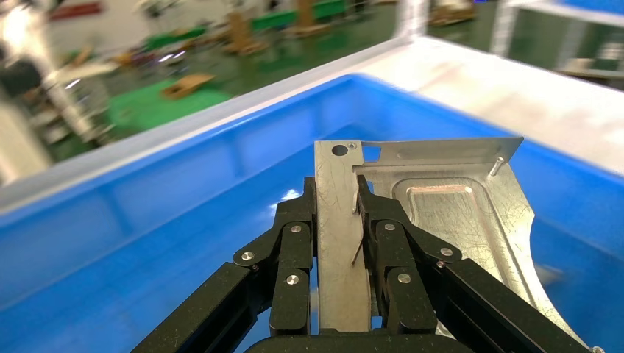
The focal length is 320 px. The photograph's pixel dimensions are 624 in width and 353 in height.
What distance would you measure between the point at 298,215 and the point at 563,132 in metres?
0.547

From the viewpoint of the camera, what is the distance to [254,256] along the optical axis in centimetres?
10.7

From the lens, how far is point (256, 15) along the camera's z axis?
3643mm

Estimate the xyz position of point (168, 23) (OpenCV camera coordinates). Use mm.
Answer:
(-1644, -1792, 3612)

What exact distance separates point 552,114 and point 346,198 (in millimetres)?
558

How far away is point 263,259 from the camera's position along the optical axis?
106 millimetres

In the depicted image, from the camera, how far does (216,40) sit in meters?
3.765

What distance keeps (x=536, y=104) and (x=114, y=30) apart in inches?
162.10

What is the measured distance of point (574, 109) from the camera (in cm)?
54.3

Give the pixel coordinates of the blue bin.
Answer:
(132, 220)

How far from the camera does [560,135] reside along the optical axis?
1.604 feet

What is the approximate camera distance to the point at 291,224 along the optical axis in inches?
4.81

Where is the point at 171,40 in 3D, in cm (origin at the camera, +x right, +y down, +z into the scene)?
(-159.9, -157.8, 358.9)

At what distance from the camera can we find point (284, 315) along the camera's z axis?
0.085m
